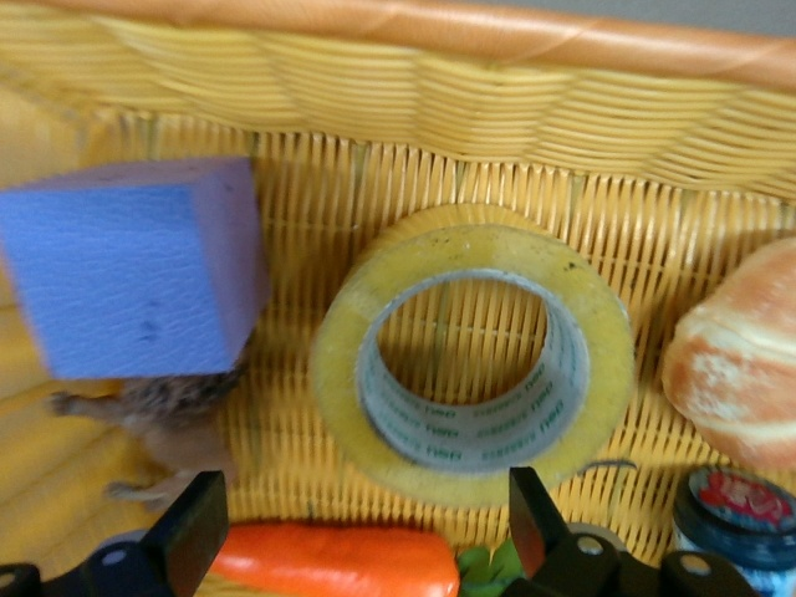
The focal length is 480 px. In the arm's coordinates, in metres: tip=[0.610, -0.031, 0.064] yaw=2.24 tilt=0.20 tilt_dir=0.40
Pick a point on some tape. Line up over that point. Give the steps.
Tape: at (438, 453)
Spot straight below the gripper: (373, 450)
Gap right in the picture: about 0.025 m
Gap up in the picture: about -0.007 m
Picture right, in the arm's axes = (cos(yaw), sin(yaw)) = (cos(2.24), sin(2.24)) = (-0.620, 0.784)
Picture up, in the arm's axes = (-sin(yaw), cos(yaw)) = (-0.784, -0.620)
Move = gap right * picture right + gap up * picture up = 0.025 * (-0.620, 0.784) + (-0.007) * (-0.784, -0.620) = (-0.010, 0.024) m
Goal = tip + move = (0.610, -0.031) + (-0.010, 0.024) = (0.600, -0.007) m
Distance to move = sqrt((-0.010)^2 + 0.024^2) = 0.026 m
Lined up to begin with (within 0.02 m)? 0.026 >= 0.02, so no
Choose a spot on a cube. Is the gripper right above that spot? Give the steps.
Cube: at (137, 260)
Spot straight below the gripper: (373, 450)
Gap right in the picture: about -0.066 m
Gap up in the picture: about 0.076 m
Picture right, in the arm's axes = (cos(yaw), sin(yaw)) = (cos(2.24), sin(2.24)) = (-0.620, 0.784)
Picture up, in the arm's axes = (-sin(yaw), cos(yaw)) = (-0.784, -0.620)
Move = gap right * picture right + gap up * picture up = -0.066 * (-0.620, 0.784) + 0.076 * (-0.784, -0.620) = (-0.019, -0.099) m
Goal = tip + move = (0.610, -0.031) + (-0.019, -0.099) = (0.591, -0.130) m
Distance to move = sqrt((-0.019)^2 + (-0.099)^2) = 0.101 m
Lined up (within 0.02 m)? 0.101 >= 0.02, so no
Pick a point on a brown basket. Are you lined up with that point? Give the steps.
Brown basket: at (642, 139)
Spot straight below the gripper: (373, 450)
Gap right in the picture: about 0.088 m
Gap up in the picture: about 0.109 m
Picture right, in the arm's axes = (cos(yaw), sin(yaw)) = (cos(2.24), sin(2.24)) = (-0.620, 0.784)
Picture up, in the arm's axes = (-sin(yaw), cos(yaw)) = (-0.784, -0.620)
Move = gap right * picture right + gap up * picture up = 0.088 * (-0.620, 0.784) + 0.109 * (-0.784, -0.620) = (-0.140, 0.001) m
Goal = tip + move = (0.610, -0.031) + (-0.140, 0.001) = (0.470, -0.030) m
Distance to move = sqrt((-0.140)^2 + 0.001^2) = 0.140 m
Lined up (within 0.02 m)? 0.140 >= 0.02, so no
